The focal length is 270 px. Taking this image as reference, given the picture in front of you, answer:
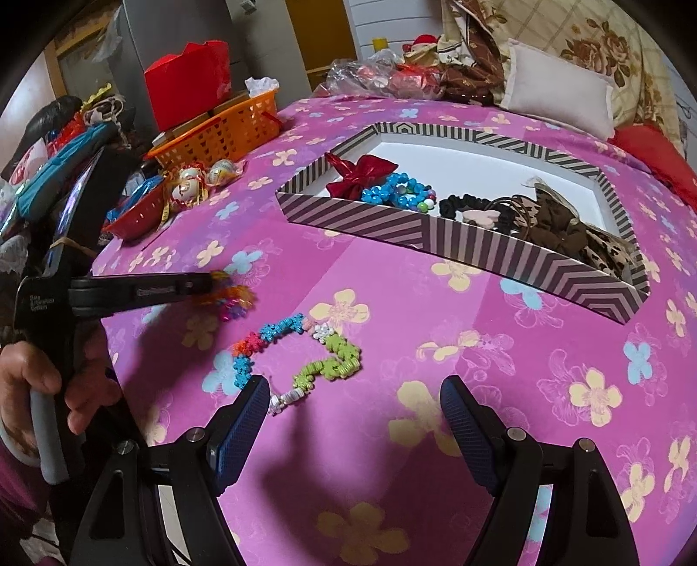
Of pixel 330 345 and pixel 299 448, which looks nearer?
pixel 299 448

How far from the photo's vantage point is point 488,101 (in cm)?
59.6

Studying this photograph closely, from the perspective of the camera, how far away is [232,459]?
7.1 centimetres

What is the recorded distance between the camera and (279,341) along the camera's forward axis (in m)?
0.176

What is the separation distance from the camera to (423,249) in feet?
0.648

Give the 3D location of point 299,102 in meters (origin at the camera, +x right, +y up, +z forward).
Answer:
(-0.164, 0.671, 0.669)

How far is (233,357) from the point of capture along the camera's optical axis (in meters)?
0.174

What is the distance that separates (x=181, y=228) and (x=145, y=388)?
260mm

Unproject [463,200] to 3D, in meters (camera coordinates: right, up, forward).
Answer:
(0.103, 0.099, 0.215)

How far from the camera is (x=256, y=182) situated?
0.360 meters

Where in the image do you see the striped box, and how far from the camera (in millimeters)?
[479,244], 162 millimeters

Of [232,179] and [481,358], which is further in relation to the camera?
[232,179]

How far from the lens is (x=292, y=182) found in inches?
9.76

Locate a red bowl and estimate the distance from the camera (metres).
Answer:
(140, 213), 0.326 metres

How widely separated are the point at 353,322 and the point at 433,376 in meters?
0.063

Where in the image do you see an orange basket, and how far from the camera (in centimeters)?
(227, 131), 41.6 centimeters

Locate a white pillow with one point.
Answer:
(558, 100)

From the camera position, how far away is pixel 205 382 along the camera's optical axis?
169 millimetres

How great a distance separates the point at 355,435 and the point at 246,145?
0.593 metres

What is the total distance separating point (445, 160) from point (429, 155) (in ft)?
0.081

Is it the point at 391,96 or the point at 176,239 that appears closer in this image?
the point at 176,239
